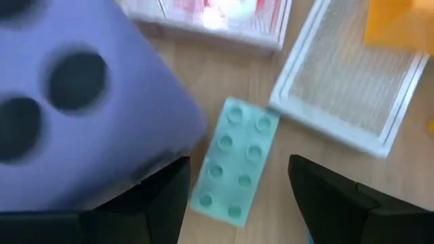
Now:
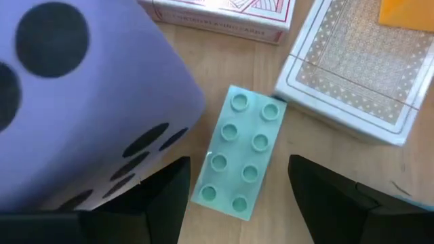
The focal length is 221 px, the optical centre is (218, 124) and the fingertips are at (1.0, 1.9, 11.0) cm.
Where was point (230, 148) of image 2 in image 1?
[226, 158]
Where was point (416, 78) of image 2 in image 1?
[399, 92]
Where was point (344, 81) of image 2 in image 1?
[333, 96]
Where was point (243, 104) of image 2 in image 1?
[238, 117]
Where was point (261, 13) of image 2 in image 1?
[256, 35]
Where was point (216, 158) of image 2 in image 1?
[213, 168]
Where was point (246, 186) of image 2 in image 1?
[241, 193]
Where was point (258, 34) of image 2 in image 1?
[253, 52]
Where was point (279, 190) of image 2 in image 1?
[272, 197]
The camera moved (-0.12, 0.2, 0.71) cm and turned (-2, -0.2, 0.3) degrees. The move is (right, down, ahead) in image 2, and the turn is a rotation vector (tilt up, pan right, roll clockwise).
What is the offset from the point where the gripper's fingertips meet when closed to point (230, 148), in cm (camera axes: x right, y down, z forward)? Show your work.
Match in image 1: (226, 158)
Lens distortion: small
Corrected for the turn = (226, 158) rotated by (2, 0.2, -0.3) degrees = (227, 150)
Shift in x = 227 - 230 = -3 px, too small to triangulate
Depth ~ 10.9 cm
Right of the camera = (x - centre x) * depth / focal length = (230 - 218) * 10.9 / 221 = 0.6 cm
Down from the camera = (y - centre y) * depth / focal length = (148 - 124) * 10.9 / 221 = 1.2 cm
From the fingertips = (right, down, depth) - fingertips = (0.6, 1.2, 10.9) - (1.0, 1.9, 11.0) = (-0.4, -0.7, -0.1) cm
Is that point where the fingertips would close? yes
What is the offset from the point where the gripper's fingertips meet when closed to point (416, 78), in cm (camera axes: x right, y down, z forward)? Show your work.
Match in image 1: (399, 92)
Lens distortion: small
Corrected for the turn = (399, 92) rotated by (2, 0.2, -0.3) degrees = (401, 83)
Shift in x = 401 - 416 = -15 px
Pixels from centre = 401 - 218 = 183 px
Depth = (focal length * move right - pixels from centre * move ahead) / shift = (221 * (-0.12) - 183 * 0.71) / (-15) = (-26.52 - 129.93) / (-15) = -156.45 / (-15) = 10.4 cm
Right of the camera ~ 9.5 cm
Down from the camera ~ -2.2 cm
From the fingertips = (right, down, depth) - fingertips = (9.5, -2.2, 10.4) - (1.0, 1.9, 11.0) = (8.5, -4.1, -0.6) cm
Is that point where the fingertips would close? no
